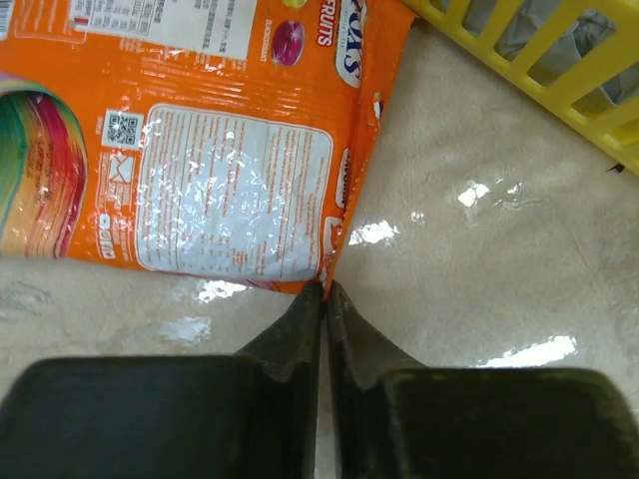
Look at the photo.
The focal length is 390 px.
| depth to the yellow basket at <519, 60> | 129 mm |
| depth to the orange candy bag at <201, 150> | 128 mm |
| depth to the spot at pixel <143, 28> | 127 mm |
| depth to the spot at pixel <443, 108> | 155 mm |
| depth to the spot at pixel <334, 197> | 134 mm |
